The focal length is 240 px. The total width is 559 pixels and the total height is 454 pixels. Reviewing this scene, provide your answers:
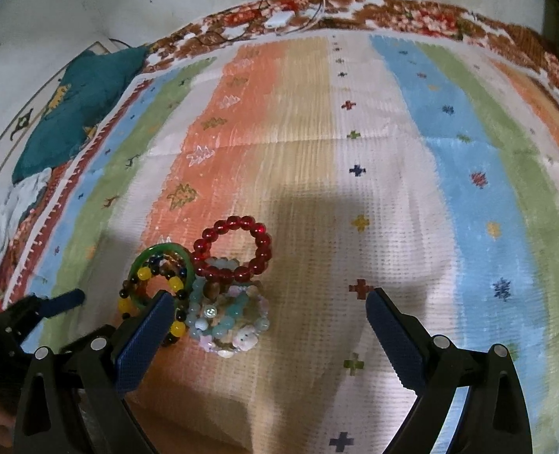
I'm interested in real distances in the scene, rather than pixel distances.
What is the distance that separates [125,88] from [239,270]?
77.5 centimetres

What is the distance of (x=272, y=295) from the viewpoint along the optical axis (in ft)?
0.605

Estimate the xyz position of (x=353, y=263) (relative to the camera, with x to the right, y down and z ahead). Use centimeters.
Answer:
(5.8, 2.9, 18.2)

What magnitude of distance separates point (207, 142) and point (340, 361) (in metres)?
0.296

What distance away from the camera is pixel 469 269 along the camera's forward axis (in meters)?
0.152

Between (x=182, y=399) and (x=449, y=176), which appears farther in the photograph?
(x=449, y=176)

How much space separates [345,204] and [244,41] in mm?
598

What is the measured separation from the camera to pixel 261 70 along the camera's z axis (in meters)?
0.390

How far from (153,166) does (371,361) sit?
1.136 ft

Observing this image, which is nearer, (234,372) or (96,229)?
(234,372)

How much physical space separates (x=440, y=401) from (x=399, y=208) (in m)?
0.177

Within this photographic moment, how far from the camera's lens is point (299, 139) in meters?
0.266

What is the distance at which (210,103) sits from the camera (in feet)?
1.189

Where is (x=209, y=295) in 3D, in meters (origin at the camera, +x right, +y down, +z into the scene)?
(-0.059, 0.058, 0.192)

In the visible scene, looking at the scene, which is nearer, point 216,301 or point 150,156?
point 216,301

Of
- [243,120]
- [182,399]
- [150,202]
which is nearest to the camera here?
[182,399]

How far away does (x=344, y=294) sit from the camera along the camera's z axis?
0.172 m

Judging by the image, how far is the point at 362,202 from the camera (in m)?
0.207

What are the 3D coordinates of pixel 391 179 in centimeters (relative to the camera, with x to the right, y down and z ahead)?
(10.8, -4.6, 21.1)

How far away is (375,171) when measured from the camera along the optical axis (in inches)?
8.64

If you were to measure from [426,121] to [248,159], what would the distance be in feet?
0.747

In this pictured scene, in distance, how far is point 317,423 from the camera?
0.122 m

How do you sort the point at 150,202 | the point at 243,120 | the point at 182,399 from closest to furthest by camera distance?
the point at 182,399 → the point at 150,202 → the point at 243,120
